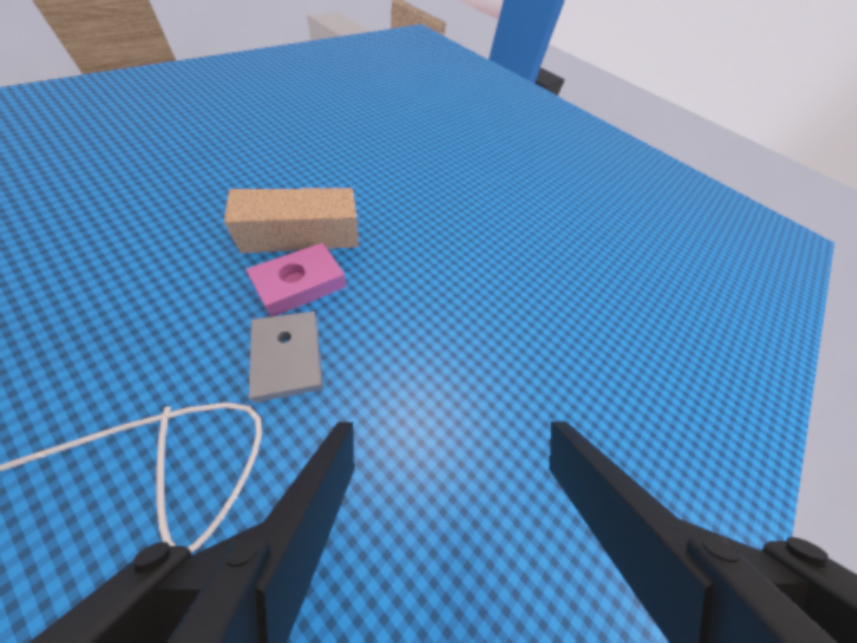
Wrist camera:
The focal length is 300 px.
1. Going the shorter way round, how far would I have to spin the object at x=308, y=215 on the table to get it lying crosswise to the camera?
13 deg
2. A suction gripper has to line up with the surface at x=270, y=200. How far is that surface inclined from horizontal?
0 deg
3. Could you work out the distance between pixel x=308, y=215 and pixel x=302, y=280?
2 inches
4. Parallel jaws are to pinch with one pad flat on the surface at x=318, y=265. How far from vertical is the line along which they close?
0 deg
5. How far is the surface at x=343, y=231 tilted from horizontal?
90 deg
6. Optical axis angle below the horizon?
57 deg
